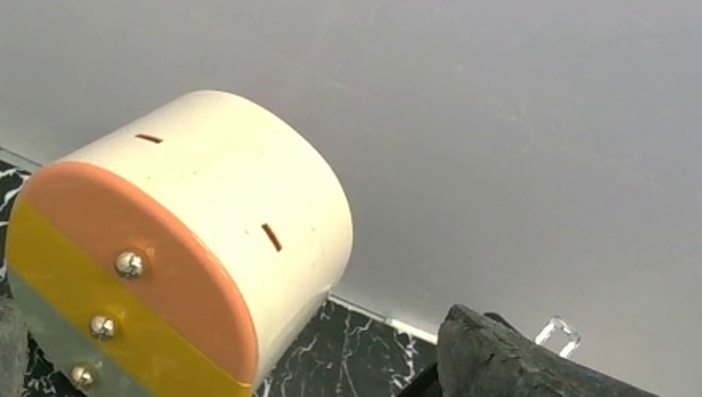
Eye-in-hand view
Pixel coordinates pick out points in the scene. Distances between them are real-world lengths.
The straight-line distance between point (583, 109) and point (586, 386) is 605mm.
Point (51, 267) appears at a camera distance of 492mm.
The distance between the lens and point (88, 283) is 482mm.
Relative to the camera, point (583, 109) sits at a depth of 670mm.
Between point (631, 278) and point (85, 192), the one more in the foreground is point (85, 192).
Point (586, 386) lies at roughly 101mm from the camera.
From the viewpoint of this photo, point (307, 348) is 738mm away.
